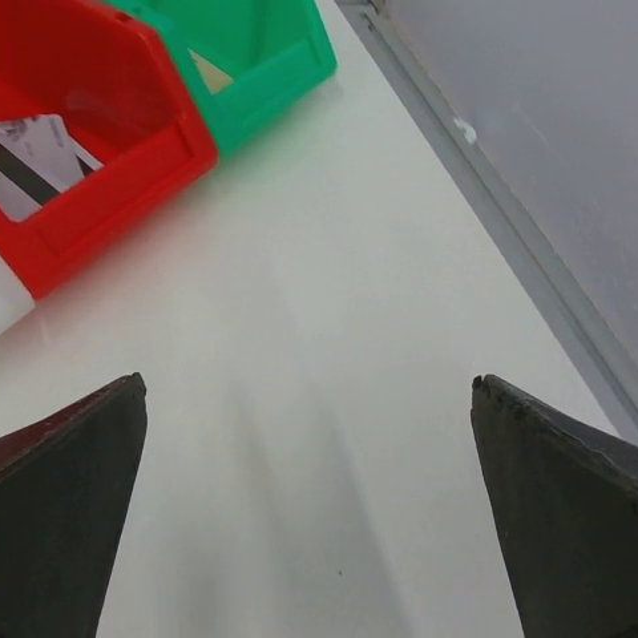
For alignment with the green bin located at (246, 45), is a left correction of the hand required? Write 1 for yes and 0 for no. 1
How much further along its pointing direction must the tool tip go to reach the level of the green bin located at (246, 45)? About 29.9 cm, forward only.
